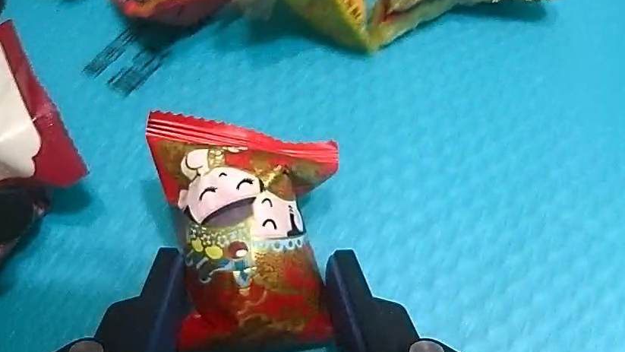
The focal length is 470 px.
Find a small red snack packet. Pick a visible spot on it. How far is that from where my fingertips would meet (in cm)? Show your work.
Where the fingertips would meet: pixel (260, 269), depth: about 12.9 cm
Small red snack packet: pixel (235, 185), depth: about 11.0 cm
Forward = object depth - fingertip depth = 11.0 - 12.9 = -1.9 cm
Right of the fingertips: about -0.6 cm
Down from the fingertips: about -2.6 cm
Distance = sqrt(forward^2 + right^2 + down^2) = sqrt((-1.9)^2 + (-0.6)^2 + (-2.6)^2) = 3.3 cm
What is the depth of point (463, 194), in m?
0.142
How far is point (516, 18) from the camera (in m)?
0.187
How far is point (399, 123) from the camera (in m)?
0.163
